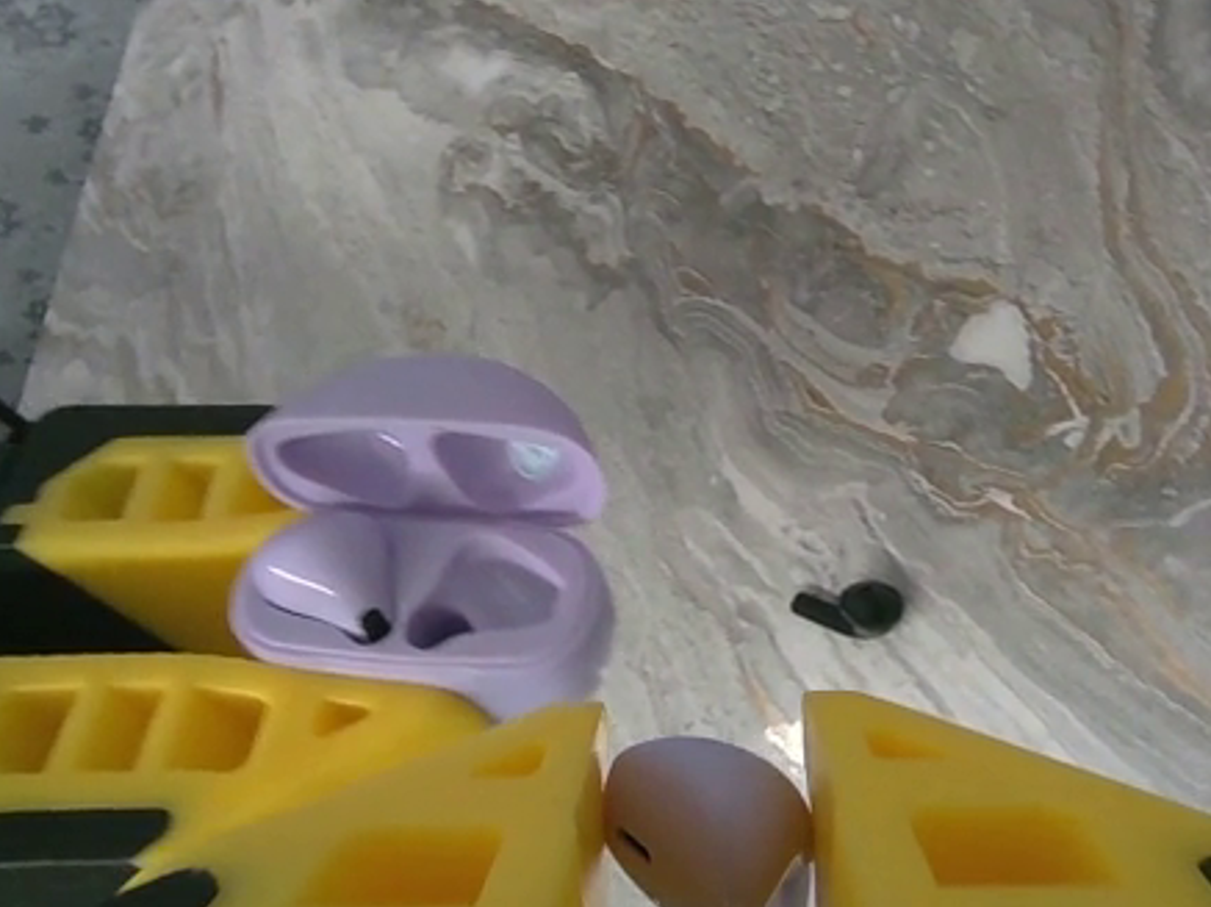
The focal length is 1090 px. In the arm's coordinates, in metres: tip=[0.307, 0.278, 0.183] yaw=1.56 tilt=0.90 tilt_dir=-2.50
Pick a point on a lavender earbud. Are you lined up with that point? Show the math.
Lavender earbud: at (705, 822)
Going straight down, the gripper lands at: (706, 746)
Gap right in the picture ≈ 0.004 m
Gap up in the picture ≈ -0.005 m
Picture right, in the arm's axes = (cos(yaw), sin(yaw)) = (cos(1.56), sin(1.56)) = (0.011, 1.000)
Picture up, in the arm's axes = (-sin(yaw), cos(yaw)) = (-1.000, 0.011)
Move = gap right · picture right + gap up · picture up = 0.004 · (0.011, 1.000) + (-0.005) · (-1.000, 0.011) = (0.005, 0.004) m
Goal = tip + move = (0.307, 0.278) + (0.005, 0.004) = (0.312, 0.282) m
Distance to move = √(0.005² + 0.004²) = 0.006 m
Lined up (within 0.02 m)? 0.006 < 0.02, so yes
